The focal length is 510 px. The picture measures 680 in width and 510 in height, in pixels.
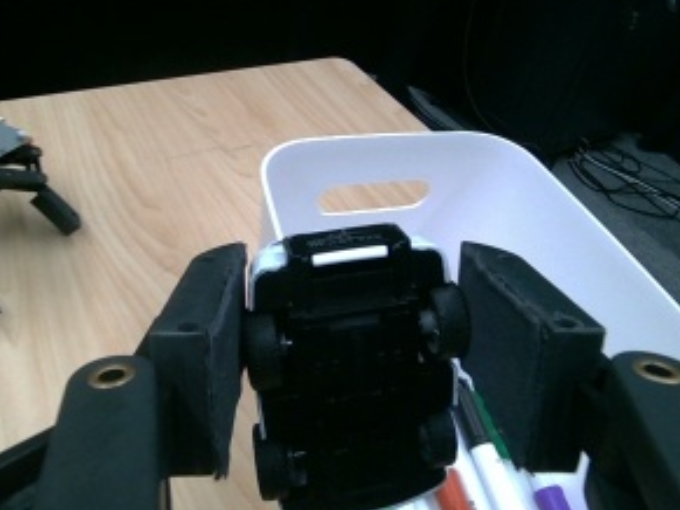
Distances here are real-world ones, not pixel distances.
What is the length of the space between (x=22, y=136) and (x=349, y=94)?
0.41m

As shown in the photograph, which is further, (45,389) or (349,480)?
(45,389)

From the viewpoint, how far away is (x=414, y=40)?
1536 mm

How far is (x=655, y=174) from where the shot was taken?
193.3 centimetres

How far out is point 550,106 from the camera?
155.6 cm

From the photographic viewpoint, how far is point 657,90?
1.90 meters

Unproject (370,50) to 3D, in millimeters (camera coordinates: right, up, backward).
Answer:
(88, 602, -1490)

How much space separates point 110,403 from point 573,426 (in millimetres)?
64

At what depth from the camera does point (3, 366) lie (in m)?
0.32

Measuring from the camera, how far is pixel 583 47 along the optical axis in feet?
4.62

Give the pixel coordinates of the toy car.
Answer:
[351, 361]

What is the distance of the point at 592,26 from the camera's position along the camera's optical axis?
1.36 metres

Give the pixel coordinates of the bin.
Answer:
[540, 195]

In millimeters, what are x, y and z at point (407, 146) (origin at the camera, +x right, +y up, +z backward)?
(43, 69, -326)

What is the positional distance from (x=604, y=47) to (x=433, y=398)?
1.63 m

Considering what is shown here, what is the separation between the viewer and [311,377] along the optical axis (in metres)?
0.09

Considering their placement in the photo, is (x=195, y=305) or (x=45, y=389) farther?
(x=45, y=389)

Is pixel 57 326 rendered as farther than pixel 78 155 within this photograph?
No

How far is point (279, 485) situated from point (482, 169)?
294 mm
